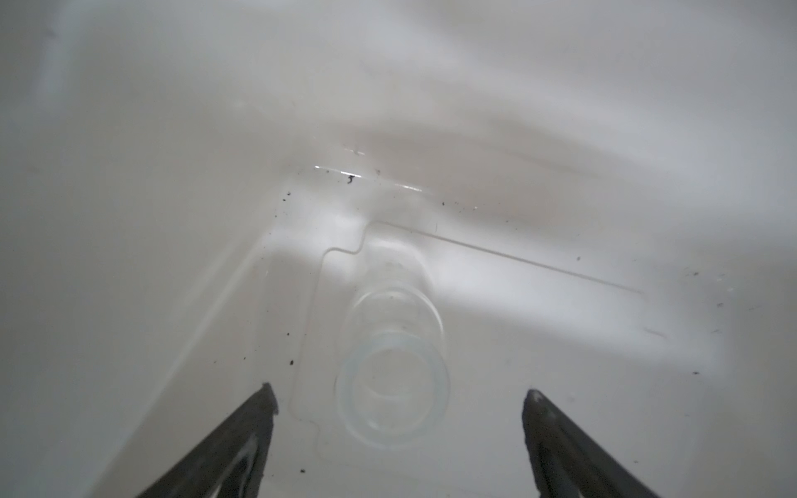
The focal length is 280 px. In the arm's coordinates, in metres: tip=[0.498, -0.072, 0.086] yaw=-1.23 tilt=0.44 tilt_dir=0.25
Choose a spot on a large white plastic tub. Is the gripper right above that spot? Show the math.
Large white plastic tub: at (563, 144)
Where the gripper would land: (389, 337)
Offset right in the image ≈ 0.098 m
Offset up in the image ≈ 0.104 m
Image right, in the arm's axes = (cos(yaw), sin(yaw)) = (cos(-1.23), sin(-1.23)) = (0.334, -0.942)
Image up, in the arm's axes = (-sin(yaw), cos(yaw)) = (0.942, 0.334)
Move = offset right × image right + offset up × image up = 0.098 × (0.334, -0.942) + 0.104 × (0.942, 0.334) = (0.131, -0.058) m
Target = tip + move = (0.498, -0.072) + (0.131, -0.058) = (0.629, -0.130) m
Distance to move = √(0.131² + (-0.058)²) = 0.143 m
Lined up (within 0.02 m)? 0.143 ≥ 0.02, so no
